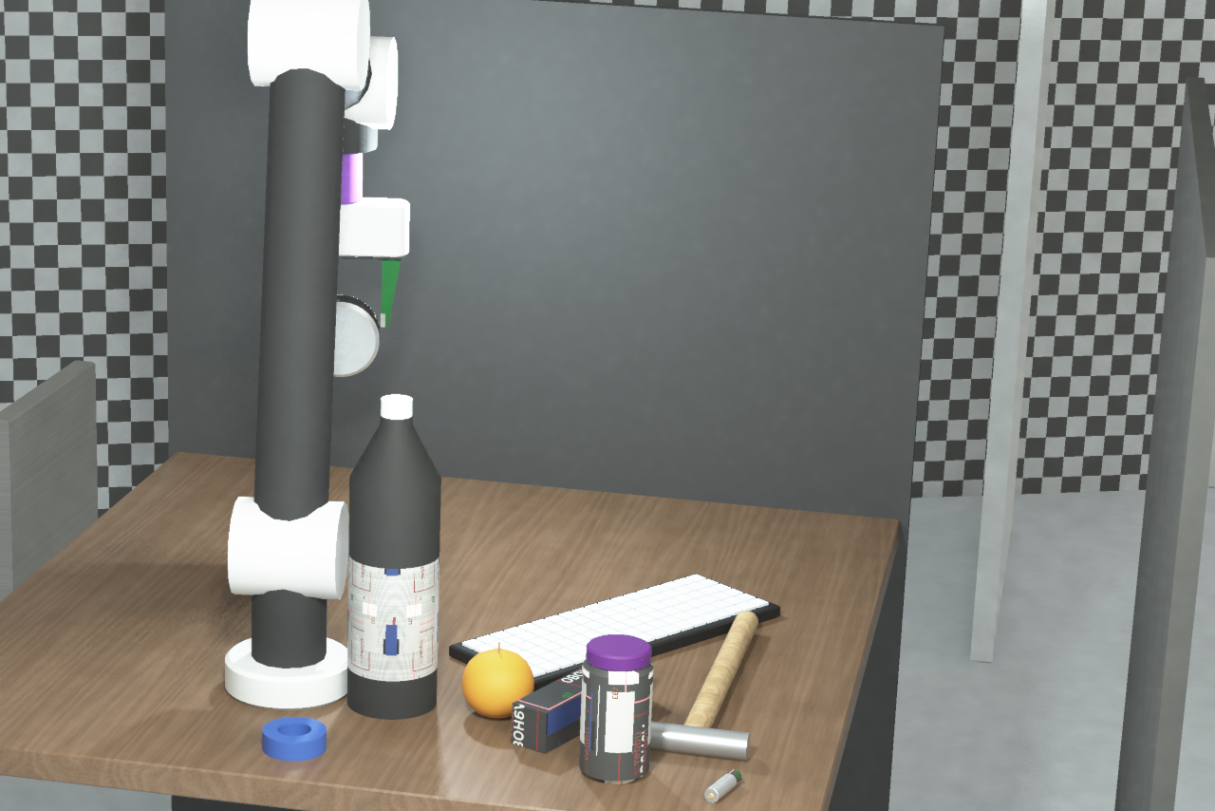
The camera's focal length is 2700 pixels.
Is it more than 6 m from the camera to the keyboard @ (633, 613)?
No
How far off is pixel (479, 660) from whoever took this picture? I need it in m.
2.61
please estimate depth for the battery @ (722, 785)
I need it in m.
2.47
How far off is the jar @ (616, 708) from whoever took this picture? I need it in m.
2.46
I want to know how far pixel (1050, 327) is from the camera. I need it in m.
5.26
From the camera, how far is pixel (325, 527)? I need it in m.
2.60
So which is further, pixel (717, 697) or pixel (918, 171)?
pixel (918, 171)
